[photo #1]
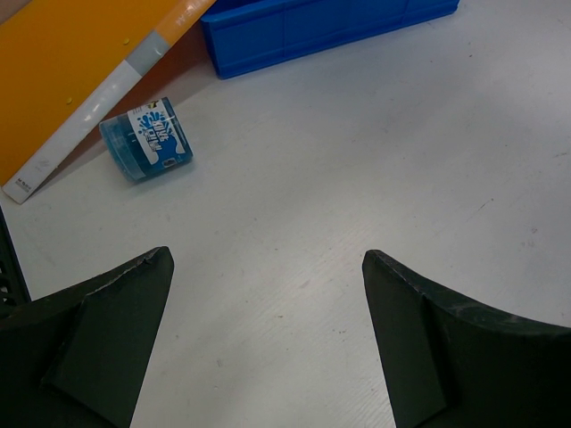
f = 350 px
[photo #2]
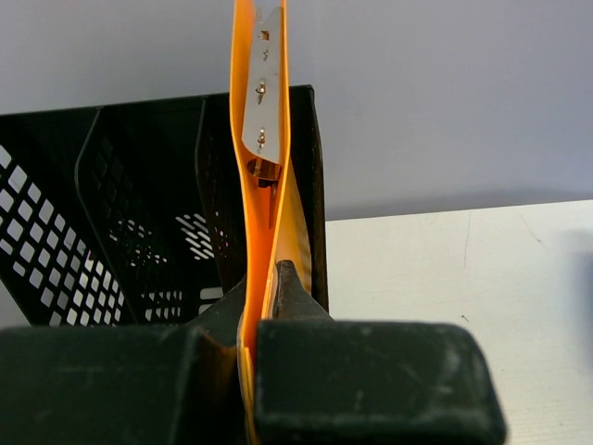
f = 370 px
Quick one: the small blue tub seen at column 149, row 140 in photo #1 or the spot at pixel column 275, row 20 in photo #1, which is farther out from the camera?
spot at pixel column 275, row 20 in photo #1
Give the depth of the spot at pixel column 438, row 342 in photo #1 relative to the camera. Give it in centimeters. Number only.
8
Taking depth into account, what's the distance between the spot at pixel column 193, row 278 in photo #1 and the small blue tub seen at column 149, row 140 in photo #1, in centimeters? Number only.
14
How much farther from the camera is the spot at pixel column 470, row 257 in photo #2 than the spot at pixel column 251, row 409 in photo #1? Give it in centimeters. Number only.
20
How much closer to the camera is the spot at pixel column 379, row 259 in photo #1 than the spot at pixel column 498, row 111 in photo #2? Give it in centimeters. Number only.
29
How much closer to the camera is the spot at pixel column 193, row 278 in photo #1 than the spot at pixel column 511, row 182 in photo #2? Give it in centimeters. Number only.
18
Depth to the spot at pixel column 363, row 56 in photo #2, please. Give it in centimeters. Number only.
36
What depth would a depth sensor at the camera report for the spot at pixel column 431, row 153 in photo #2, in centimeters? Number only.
46
